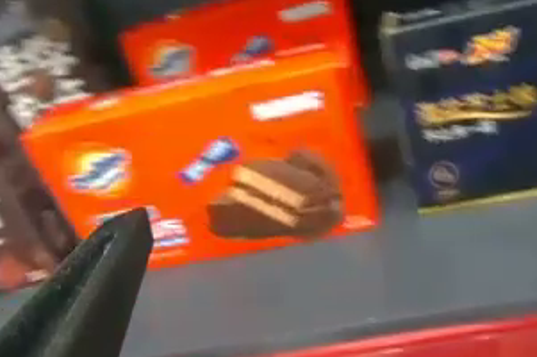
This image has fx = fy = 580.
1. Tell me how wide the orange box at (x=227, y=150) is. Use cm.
around 10.2 cm
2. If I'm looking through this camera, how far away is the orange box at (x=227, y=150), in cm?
around 30.2 cm
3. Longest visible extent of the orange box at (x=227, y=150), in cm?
around 17.4 cm
